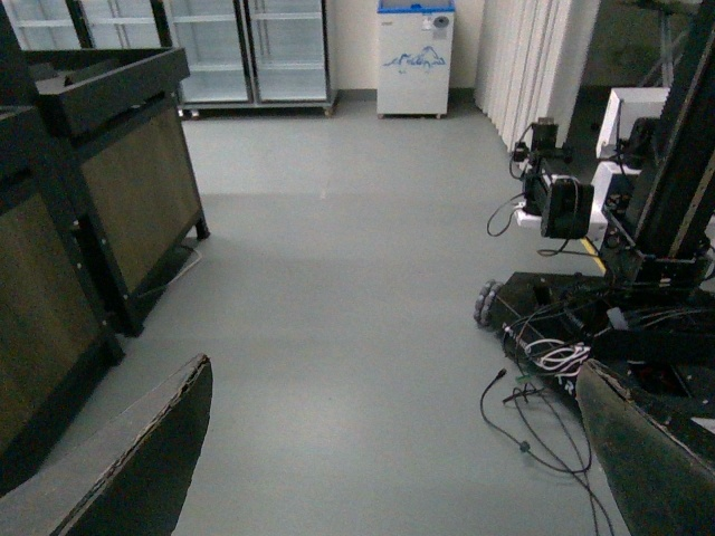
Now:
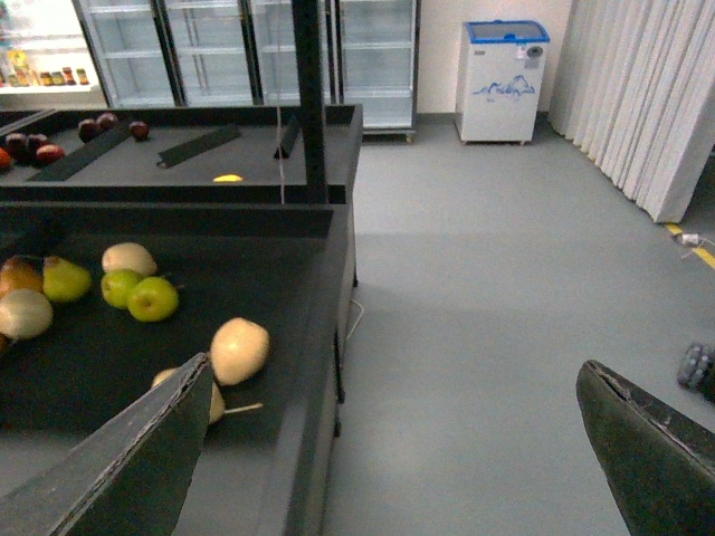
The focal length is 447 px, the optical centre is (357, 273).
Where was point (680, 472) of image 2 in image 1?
on the gripper
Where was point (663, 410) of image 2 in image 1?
on the gripper
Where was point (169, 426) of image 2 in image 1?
on the gripper
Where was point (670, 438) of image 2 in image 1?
on the gripper
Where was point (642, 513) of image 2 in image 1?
on the gripper
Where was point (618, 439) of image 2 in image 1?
on the gripper
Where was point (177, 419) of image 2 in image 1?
on the gripper
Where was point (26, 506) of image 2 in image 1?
on the gripper
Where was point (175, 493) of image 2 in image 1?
on the gripper
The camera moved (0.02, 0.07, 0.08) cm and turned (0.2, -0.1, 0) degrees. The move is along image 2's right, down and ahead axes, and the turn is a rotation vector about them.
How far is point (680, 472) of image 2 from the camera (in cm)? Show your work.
Same point in image 1: it moves with the camera, so can't triangulate
Depth by eye ≈ 7.1 cm
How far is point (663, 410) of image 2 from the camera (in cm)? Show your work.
Same point in image 1: it moves with the camera, so can't triangulate
Depth by eye ≈ 8.0 cm
